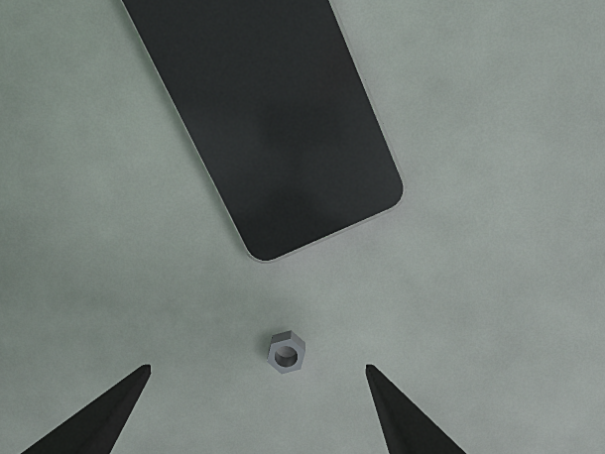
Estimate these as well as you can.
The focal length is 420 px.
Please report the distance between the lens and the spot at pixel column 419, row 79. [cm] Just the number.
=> 17.3
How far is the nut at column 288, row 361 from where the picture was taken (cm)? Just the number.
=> 19.9
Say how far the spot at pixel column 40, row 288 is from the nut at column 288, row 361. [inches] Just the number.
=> 4.7
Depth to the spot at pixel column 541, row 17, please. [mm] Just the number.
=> 168
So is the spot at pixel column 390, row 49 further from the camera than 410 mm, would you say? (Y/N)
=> N
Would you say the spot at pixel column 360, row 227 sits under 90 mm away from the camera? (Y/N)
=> N
